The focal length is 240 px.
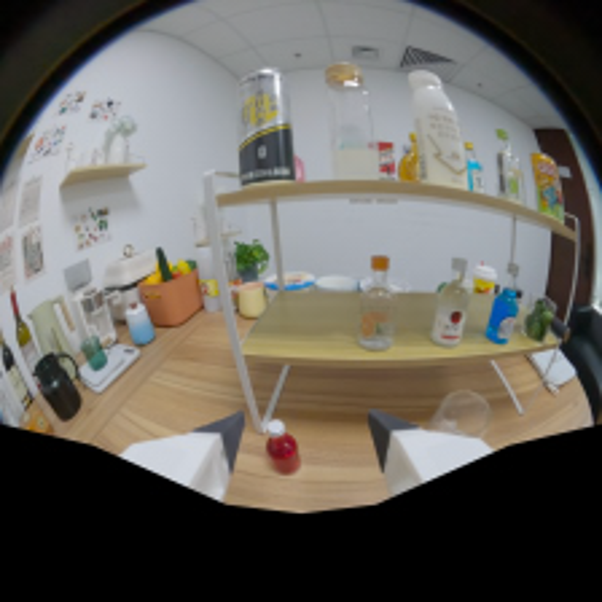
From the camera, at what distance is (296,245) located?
204.5 centimetres

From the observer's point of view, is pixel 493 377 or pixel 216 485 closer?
pixel 216 485

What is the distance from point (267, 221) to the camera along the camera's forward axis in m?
1.999

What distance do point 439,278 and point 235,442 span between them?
2253 millimetres

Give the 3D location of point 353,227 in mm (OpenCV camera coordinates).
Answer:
(444, -643, 1892)

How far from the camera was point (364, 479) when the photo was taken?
9.06 inches

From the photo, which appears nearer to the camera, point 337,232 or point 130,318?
point 130,318

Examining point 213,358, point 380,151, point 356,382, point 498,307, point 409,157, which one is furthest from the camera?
point 380,151

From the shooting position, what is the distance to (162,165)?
905 mm

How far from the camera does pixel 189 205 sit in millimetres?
1206

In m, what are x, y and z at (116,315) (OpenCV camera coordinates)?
(-0.699, 0.050, 0.686)

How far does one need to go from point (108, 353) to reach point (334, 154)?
27.36 inches

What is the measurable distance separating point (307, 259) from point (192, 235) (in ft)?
3.528

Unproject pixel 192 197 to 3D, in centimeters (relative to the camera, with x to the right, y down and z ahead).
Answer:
(-66.4, -64.1, 121.8)

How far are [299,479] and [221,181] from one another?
1.830 meters

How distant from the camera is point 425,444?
2.77 inches

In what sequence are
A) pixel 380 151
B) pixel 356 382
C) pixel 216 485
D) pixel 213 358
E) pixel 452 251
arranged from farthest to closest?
pixel 452 251
pixel 380 151
pixel 213 358
pixel 356 382
pixel 216 485

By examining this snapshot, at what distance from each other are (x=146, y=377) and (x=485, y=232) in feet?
8.399

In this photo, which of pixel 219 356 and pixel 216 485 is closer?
pixel 216 485

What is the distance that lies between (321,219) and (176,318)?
1.575 meters

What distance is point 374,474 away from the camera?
0.235m

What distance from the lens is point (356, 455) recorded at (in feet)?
0.883

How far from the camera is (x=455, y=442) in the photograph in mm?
65
